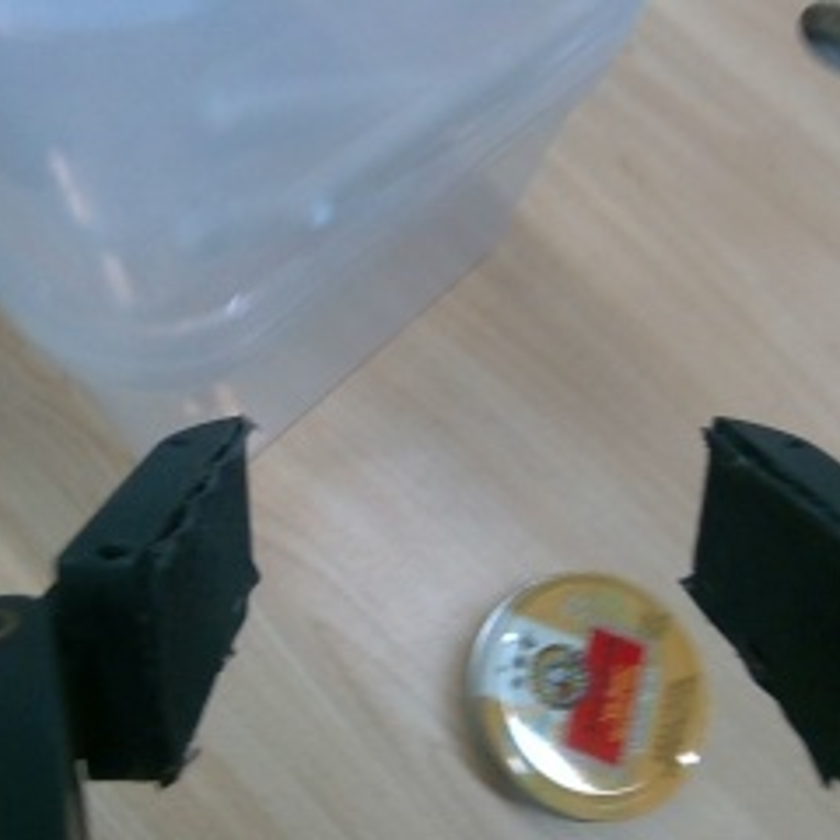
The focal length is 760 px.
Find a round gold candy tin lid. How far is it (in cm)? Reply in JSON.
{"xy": [586, 673], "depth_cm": 22.0}
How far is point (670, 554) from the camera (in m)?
0.263
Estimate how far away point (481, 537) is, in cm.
25.4
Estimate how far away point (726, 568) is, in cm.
9.4
